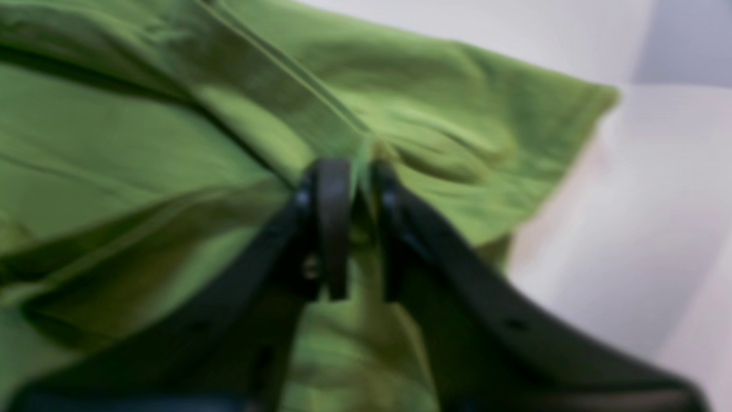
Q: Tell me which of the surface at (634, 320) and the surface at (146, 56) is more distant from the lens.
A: surface at (634, 320)
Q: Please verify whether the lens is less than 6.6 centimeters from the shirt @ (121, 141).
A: No
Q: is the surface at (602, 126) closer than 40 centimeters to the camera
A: Yes
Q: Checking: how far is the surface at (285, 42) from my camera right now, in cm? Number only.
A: 14.5
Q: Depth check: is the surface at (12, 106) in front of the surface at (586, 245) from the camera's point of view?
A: Yes
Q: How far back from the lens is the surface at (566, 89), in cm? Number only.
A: 15.7
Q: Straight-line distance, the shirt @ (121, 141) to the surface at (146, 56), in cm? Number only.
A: 3.6
